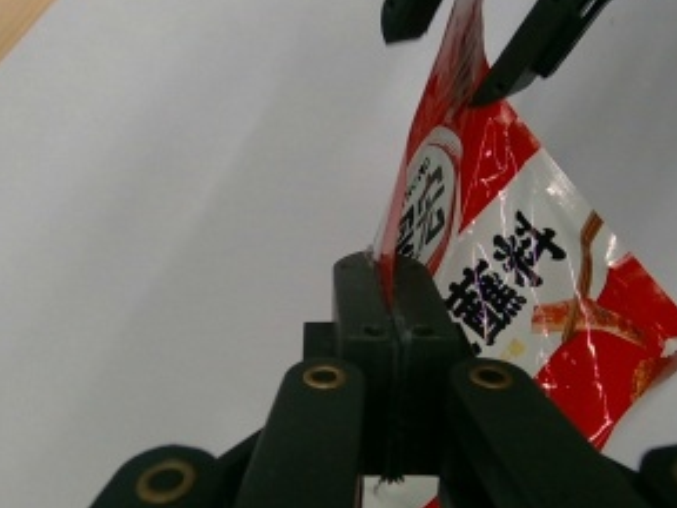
1. what is distance of the packet near (515, 276) to the camera
21.6 centimeters
2. Tell me how much more distant the surface at (128, 318) is than the surface at (664, 321).
4.0 centimeters
3. How far does the camera sit from the surface at (635, 217)?
25.6 centimeters
4. Please compare the surface at (396, 74) and the surface at (130, 452) and say which is nearer to the camera.
The surface at (130, 452)
5. What's the range from the camera to the surface at (588, 281)?
21.6 centimeters
6. What's the distance to the surface at (151, 67) from the camera position?
31.3 centimeters
7. Find the distance between the surface at (151, 67) and the surface at (635, 217).
28.5 centimeters
